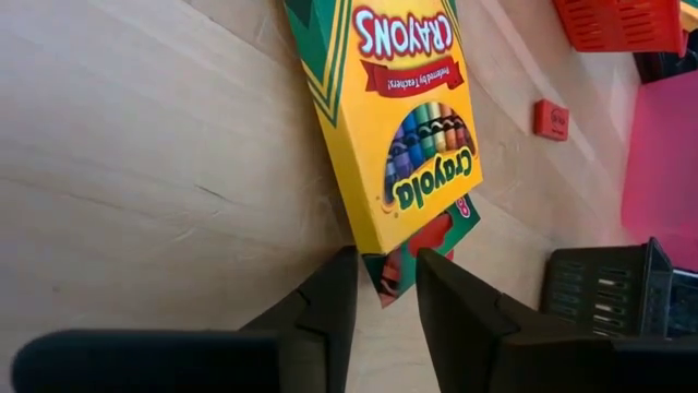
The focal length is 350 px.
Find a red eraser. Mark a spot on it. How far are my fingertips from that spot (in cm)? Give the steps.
Where the fingertips would meet: at (385, 262), depth ~ 11.0 cm
Red eraser: at (551, 126), depth ~ 21.8 cm
Ahead = object depth - fingertip depth = 21.8 - 11.0 = 10.8 cm
Right of the fingertips ~ 11.4 cm
Down from the fingertips ~ -6.5 cm
Straight-line distance = sqrt(ahead**2 + right**2 + down**2) = sqrt(10.8**2 + 11.4**2 + (-6.5)**2) = 17.0 cm
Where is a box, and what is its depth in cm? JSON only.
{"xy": [378, 45], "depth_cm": 9.7}
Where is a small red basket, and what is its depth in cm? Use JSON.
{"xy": [609, 25], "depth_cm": 21.6}
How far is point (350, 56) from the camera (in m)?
0.090
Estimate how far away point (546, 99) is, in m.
0.211
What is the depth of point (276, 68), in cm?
9.5
